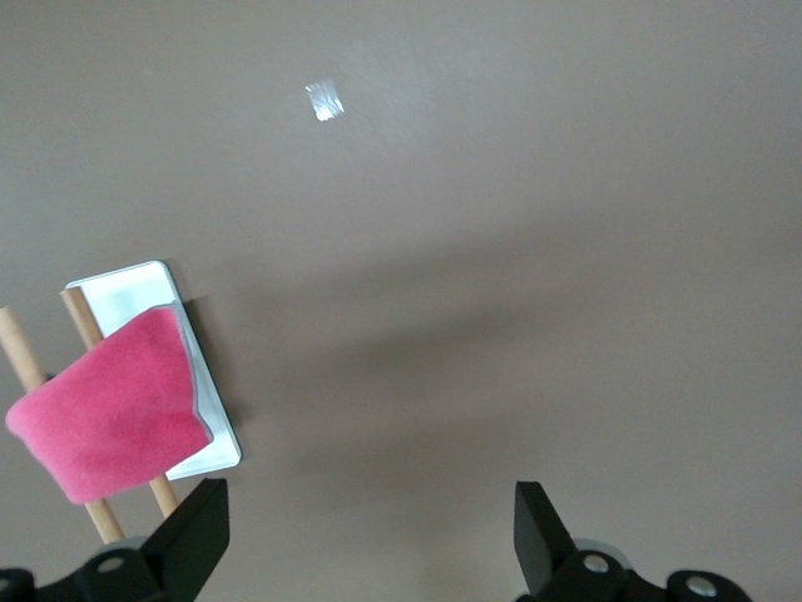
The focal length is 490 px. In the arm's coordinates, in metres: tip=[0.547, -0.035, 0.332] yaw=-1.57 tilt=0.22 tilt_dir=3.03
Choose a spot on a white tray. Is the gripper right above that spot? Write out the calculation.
White tray: at (125, 287)
Where the gripper would land: (402, 266)
Offset right in the image ≈ -0.284 m
Offset up in the image ≈ -0.016 m
Image right, in the arm's axes = (cos(yaw), sin(yaw)) = (cos(-1.57), sin(-1.57)) = (0.001, -1.000)
Image up, in the arm's axes = (-sin(yaw), cos(yaw)) = (1.000, 0.001)
Move = offset right × image right + offset up × image up = -0.284 × (0.001, -1.000) + (-0.016) × (1.000, 0.001) = (-0.016, 0.284) m
Goal = tip + move = (0.547, -0.035) + (-0.016, 0.284) = (0.531, 0.249) m
Distance to move = √((-0.016)² + 0.284²) = 0.284 m
Lined up (within 0.02 m)? 0.284 ≥ 0.02, so no
